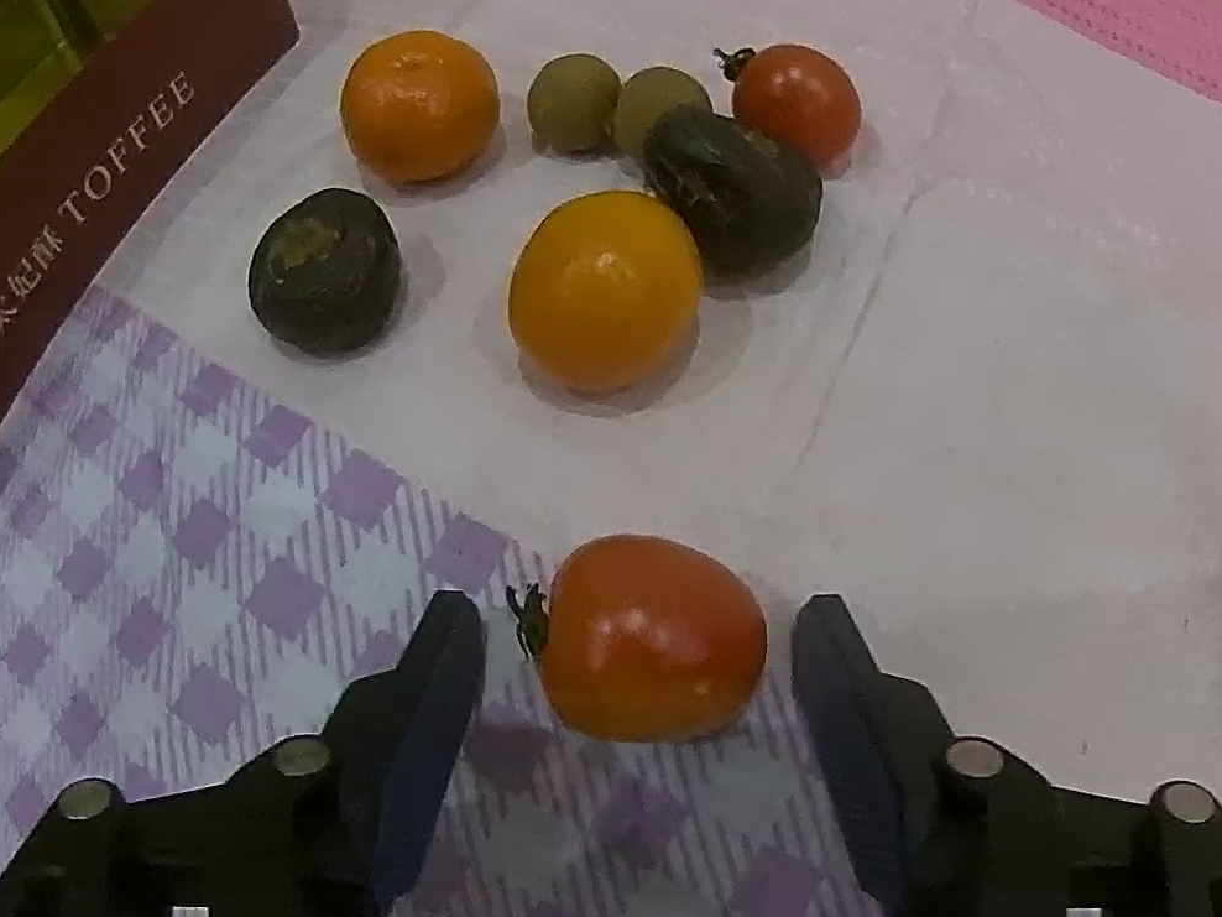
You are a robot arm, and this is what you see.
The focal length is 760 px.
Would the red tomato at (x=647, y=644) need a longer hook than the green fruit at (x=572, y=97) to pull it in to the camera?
no
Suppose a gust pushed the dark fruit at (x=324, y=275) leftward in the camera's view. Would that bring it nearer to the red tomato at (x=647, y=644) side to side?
no
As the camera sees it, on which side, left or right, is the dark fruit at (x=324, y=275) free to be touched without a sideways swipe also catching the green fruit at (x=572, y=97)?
left
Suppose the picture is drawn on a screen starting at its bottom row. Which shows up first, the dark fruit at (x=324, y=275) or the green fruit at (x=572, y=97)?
the dark fruit
